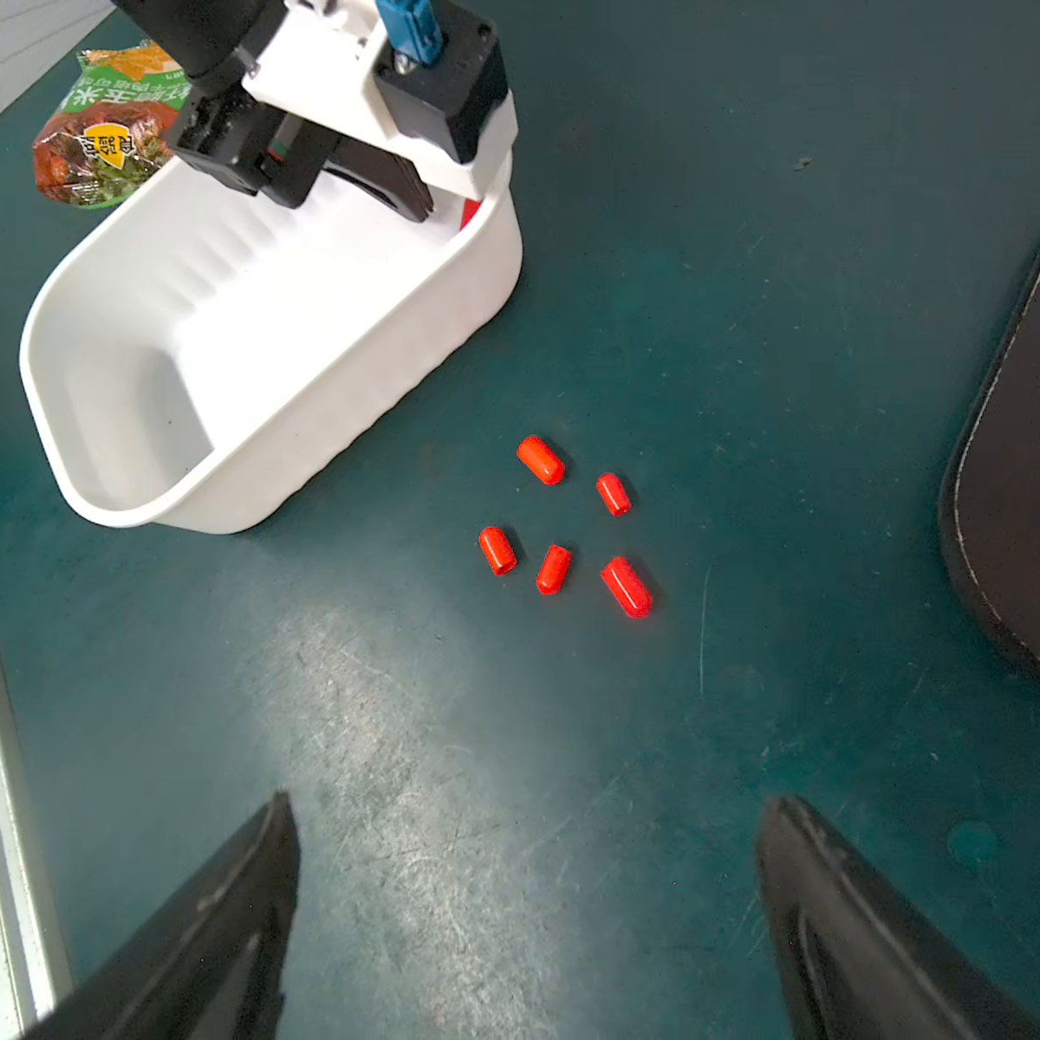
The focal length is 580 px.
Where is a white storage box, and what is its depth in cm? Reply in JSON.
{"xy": [234, 327], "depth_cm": 35.7}
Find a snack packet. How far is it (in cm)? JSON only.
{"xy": [100, 149], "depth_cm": 36.4}
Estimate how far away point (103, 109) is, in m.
0.36
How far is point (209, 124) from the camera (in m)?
0.25
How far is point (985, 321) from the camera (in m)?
0.25
